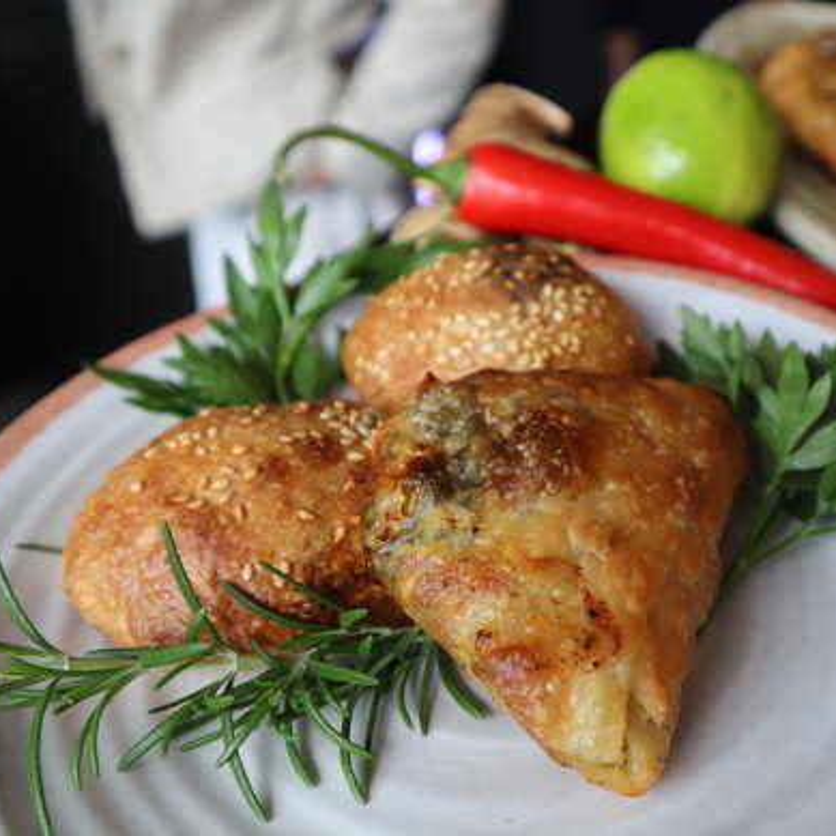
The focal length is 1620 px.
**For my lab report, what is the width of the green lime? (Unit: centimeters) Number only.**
5.2

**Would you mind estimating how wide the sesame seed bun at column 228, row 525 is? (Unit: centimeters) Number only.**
6.4

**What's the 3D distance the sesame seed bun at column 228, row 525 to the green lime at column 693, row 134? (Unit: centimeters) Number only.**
19.0

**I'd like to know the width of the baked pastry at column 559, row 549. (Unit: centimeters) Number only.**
8.4

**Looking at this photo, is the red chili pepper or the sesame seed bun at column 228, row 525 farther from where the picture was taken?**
red chili pepper

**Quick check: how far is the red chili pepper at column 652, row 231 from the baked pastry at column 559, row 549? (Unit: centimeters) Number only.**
15.7

